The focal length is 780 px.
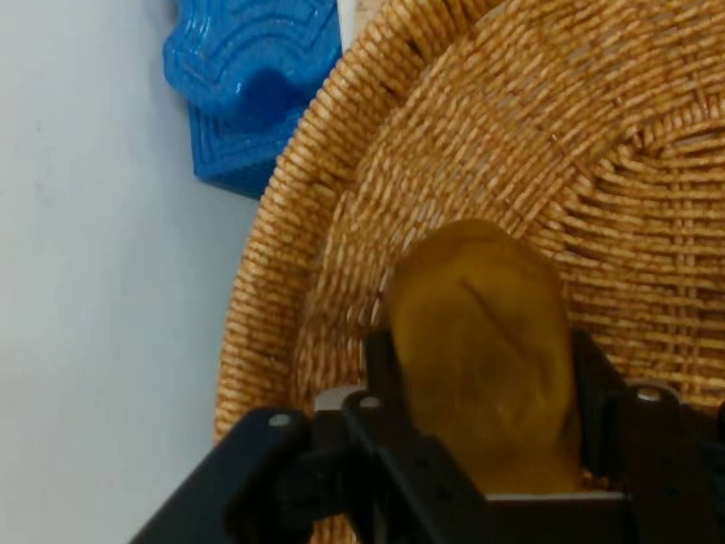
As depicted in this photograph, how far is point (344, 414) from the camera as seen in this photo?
0.145 metres

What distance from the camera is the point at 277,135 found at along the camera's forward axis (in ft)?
1.389

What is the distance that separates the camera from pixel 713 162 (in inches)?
8.63

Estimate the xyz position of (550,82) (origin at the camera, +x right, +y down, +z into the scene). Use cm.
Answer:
(5.2, -5.3, 22.1)

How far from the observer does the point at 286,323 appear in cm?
21.0

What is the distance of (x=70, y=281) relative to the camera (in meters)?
0.370

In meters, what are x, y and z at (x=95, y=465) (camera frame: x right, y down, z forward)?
(-0.126, 0.092, 0.371)

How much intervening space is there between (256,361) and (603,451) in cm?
9.0

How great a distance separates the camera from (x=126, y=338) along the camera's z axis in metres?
0.396

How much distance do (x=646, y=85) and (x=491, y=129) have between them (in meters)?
0.044

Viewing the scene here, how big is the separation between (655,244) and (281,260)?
106 mm

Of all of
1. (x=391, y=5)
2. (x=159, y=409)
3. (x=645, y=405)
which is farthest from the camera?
(x=159, y=409)

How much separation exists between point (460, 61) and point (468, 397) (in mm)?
90

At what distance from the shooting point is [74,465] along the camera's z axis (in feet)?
1.184

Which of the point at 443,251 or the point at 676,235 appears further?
the point at 676,235

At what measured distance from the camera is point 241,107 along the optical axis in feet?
1.328

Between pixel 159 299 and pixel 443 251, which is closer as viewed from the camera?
pixel 443 251

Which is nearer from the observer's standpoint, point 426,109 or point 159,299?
point 426,109

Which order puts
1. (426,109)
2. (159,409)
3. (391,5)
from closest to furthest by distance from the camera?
(391,5) < (426,109) < (159,409)

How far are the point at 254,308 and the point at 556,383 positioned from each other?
3.11 inches

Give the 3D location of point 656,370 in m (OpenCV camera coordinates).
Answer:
(0.081, 0.027, 0.220)

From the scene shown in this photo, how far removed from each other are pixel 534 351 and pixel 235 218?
338 millimetres

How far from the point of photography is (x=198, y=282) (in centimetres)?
44.7
